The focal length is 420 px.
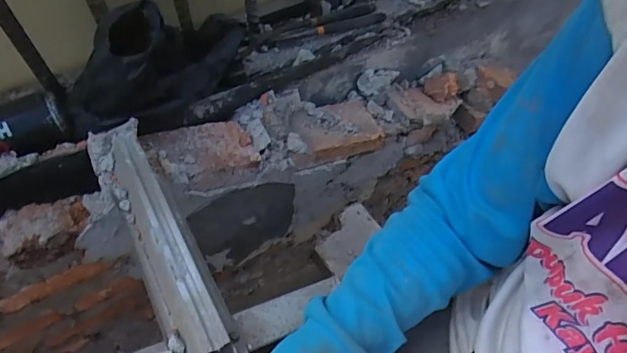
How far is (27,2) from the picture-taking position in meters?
0.581

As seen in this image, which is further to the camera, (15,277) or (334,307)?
(15,277)

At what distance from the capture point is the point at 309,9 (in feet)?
2.547

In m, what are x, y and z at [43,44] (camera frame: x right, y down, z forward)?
(-0.428, -0.209, 0.643)

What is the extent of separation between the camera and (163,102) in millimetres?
521

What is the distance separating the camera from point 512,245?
0.384m

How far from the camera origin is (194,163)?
0.536 metres

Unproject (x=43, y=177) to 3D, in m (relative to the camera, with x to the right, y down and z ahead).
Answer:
(-0.348, 0.001, 0.516)

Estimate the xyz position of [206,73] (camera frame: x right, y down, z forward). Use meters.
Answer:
(-0.147, -0.140, 0.570)

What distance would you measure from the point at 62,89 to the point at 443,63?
27.40 inches

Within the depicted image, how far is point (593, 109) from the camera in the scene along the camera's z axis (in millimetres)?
263

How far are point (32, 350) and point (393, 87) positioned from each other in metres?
0.764

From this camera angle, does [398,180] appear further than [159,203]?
Yes

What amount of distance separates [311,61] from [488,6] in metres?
0.399

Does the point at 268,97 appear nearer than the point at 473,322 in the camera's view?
No

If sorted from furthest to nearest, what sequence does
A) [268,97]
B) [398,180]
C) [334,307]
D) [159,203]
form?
[398,180] → [268,97] → [159,203] → [334,307]

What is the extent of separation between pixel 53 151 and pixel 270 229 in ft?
1.151

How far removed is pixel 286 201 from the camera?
68.2 centimetres

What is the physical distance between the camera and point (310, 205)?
29.42 inches

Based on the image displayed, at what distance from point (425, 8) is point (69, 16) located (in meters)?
0.595

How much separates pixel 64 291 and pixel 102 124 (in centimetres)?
24.3

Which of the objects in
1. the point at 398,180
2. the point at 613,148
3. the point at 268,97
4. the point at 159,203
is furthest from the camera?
the point at 398,180

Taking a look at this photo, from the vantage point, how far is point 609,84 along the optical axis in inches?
9.99
